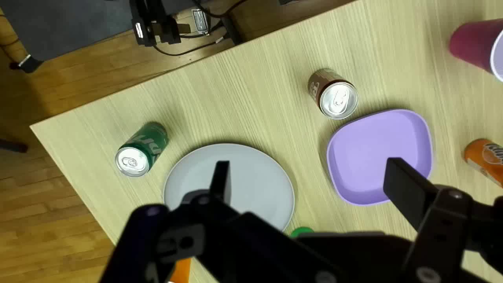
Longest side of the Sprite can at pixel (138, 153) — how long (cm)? 10.8 centimetres, roughly.
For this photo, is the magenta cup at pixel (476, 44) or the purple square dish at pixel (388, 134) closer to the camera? The nearer one is the magenta cup.
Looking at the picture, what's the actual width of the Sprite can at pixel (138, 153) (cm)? It's about 5.4 centimetres across.
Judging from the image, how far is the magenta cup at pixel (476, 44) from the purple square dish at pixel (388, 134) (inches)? ~7.4 inches
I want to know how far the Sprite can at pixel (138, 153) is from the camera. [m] I'd estimate 0.450 metres.
